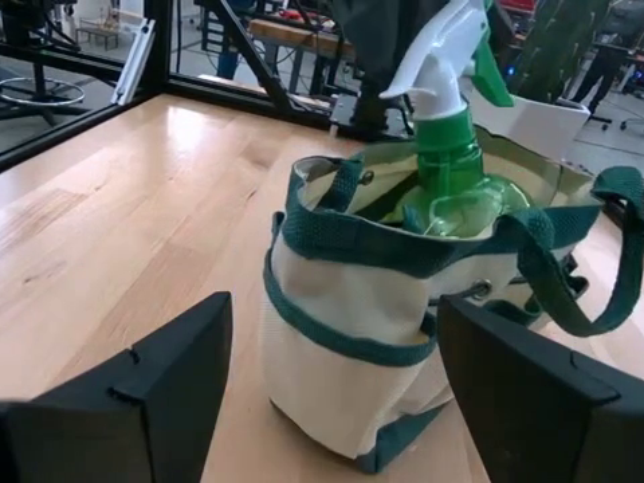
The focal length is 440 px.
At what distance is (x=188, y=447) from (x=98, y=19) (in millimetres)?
4361

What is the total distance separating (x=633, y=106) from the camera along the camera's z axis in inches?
192.14

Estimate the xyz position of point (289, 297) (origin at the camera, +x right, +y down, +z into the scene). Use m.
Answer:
(-0.014, 0.023, 0.178)

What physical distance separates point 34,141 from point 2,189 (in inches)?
4.48

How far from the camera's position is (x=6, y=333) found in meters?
0.245

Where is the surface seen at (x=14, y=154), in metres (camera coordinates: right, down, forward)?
(-0.314, -0.088, 0.424)

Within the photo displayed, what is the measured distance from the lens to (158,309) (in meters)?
0.291

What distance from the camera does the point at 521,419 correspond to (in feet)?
0.246

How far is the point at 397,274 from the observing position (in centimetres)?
15.7

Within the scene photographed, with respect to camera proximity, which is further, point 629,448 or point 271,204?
point 271,204

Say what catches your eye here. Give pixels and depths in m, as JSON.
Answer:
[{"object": "green spray bottle", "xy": [448, 175], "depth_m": 0.199}]

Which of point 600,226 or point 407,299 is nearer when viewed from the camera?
point 407,299

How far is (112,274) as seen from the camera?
31.0 cm

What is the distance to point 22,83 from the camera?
2.412m

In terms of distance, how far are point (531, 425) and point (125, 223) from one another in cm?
36.4

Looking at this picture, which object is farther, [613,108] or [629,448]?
[613,108]

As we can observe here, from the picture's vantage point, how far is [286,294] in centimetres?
17.9
